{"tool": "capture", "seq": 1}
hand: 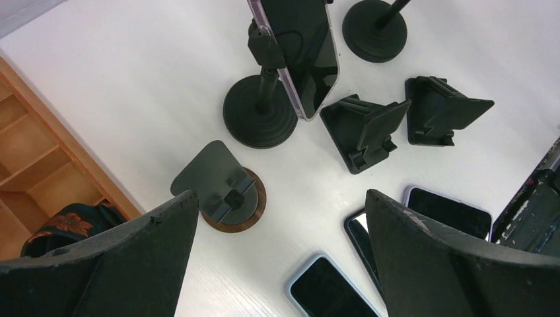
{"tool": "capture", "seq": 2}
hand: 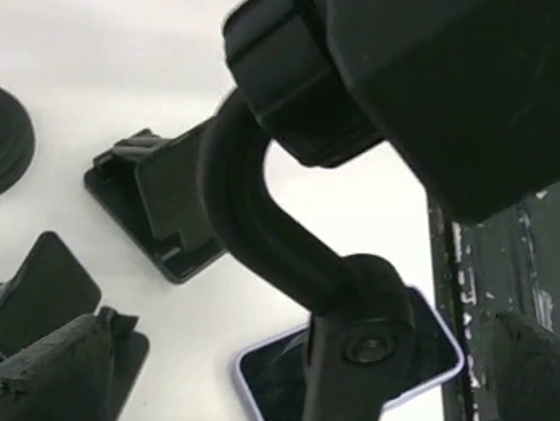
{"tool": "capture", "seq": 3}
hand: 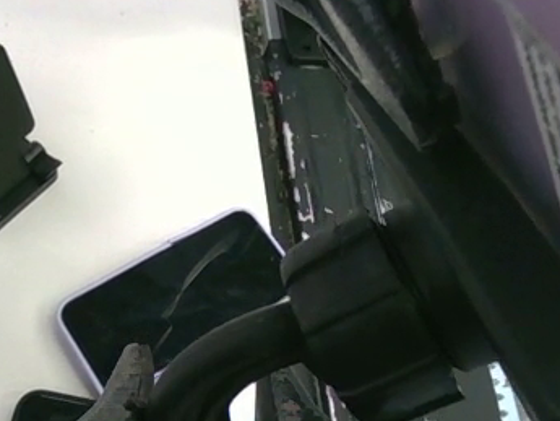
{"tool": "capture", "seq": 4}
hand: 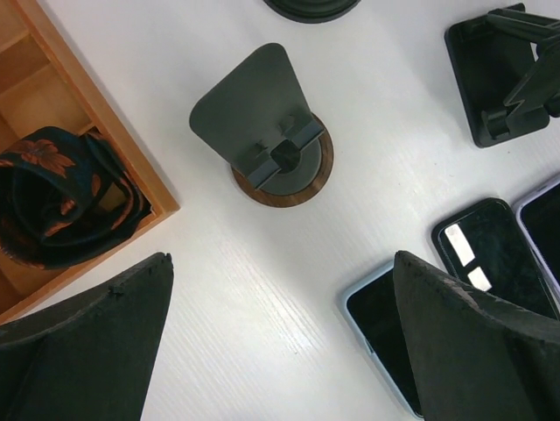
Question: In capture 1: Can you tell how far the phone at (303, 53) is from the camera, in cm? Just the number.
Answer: 24.4

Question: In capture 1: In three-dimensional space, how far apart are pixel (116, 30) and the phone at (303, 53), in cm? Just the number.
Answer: 33.5

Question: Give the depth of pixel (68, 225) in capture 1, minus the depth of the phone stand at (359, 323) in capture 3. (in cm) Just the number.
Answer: 17.9

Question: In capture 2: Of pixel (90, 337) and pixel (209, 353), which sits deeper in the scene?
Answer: pixel (209, 353)

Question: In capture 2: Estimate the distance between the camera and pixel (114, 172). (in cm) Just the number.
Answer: 51.6

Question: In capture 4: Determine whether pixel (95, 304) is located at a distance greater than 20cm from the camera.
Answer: No.

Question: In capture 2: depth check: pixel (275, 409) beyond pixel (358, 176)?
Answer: No.

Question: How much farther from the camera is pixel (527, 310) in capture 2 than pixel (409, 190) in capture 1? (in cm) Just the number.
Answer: 7.6

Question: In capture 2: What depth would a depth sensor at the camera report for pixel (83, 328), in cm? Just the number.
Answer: 13.4

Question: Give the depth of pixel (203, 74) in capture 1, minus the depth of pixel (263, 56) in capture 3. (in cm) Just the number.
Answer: -13.4

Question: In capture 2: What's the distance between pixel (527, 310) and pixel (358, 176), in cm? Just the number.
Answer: 16.7

